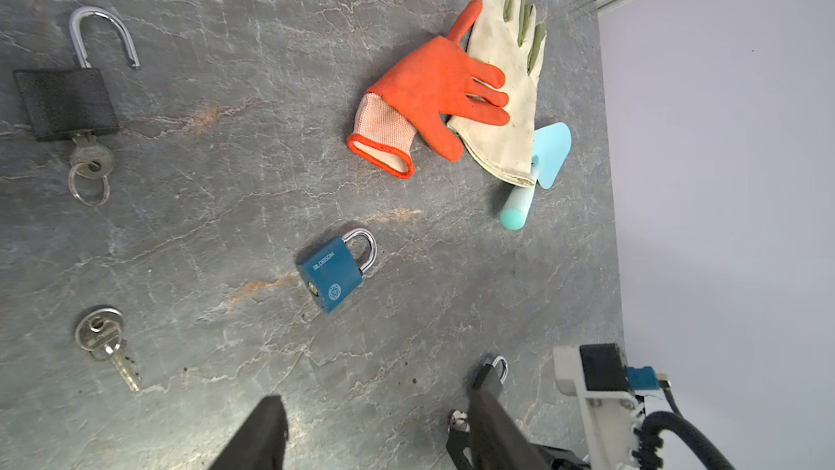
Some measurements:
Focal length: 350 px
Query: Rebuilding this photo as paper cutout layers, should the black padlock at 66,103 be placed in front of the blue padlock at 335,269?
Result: yes
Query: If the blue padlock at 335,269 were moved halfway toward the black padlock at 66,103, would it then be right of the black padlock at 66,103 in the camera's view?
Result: yes
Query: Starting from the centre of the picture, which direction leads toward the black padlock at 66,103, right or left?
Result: left
